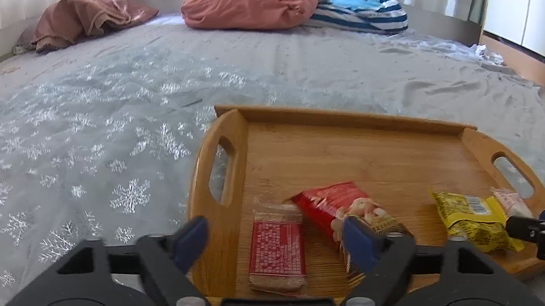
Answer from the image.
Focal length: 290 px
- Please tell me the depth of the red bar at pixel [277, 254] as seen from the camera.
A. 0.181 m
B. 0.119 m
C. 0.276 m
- A. 0.181 m
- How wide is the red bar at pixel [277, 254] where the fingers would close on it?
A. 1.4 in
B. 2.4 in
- A. 1.4 in
